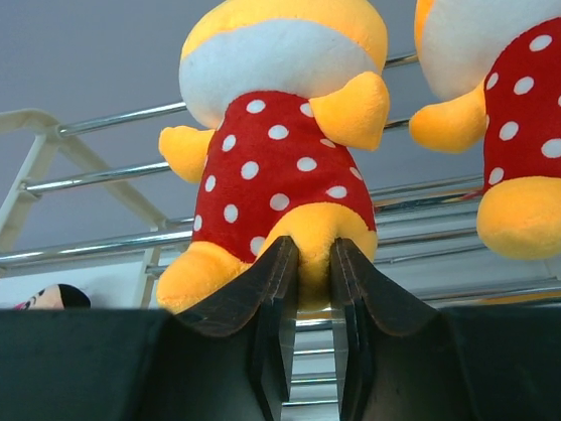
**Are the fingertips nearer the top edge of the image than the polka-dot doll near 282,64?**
No.

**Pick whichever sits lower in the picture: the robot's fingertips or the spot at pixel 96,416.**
The spot at pixel 96,416.

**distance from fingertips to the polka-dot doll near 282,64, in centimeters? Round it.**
8 centimeters.

